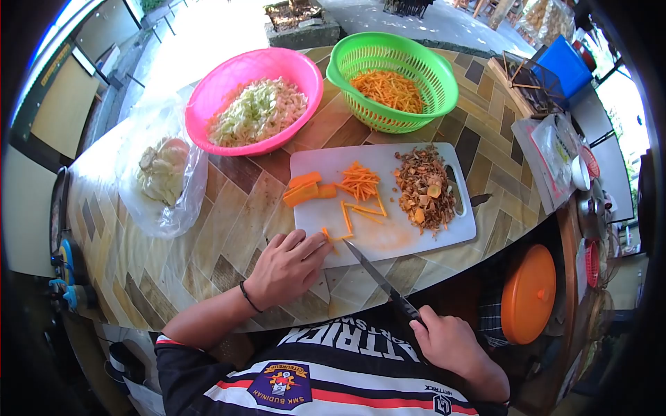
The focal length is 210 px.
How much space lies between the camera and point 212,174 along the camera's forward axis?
1.182ft

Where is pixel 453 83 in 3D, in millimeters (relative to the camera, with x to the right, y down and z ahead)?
(221, -214, 294)

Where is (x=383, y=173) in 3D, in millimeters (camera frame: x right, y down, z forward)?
(91, -51, 363)

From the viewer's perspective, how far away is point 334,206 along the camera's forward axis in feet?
1.138

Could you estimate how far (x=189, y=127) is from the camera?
28.7cm

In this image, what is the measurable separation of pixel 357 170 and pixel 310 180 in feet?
0.260

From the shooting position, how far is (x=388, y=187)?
1.173 feet

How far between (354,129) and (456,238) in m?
0.281

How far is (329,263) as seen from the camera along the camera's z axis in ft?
1.070

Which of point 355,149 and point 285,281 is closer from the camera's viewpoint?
point 285,281

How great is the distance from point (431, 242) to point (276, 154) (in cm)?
31.8

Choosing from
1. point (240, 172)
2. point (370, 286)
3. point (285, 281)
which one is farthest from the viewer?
point (240, 172)

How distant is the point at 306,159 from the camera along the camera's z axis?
36.5 centimetres

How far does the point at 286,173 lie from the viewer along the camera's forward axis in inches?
14.19

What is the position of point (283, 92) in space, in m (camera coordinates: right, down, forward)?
(-0.091, -0.213, 0.365)

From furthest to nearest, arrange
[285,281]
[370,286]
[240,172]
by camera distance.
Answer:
[240,172] → [370,286] → [285,281]

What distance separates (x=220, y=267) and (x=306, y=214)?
17.7 cm

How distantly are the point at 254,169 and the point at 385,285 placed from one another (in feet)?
0.979

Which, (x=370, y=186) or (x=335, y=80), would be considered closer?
(x=335, y=80)

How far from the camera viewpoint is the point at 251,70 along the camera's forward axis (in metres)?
0.367

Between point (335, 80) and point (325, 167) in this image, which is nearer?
point (335, 80)

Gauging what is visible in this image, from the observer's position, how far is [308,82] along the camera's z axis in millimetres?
347

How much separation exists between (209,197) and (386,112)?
33.3cm
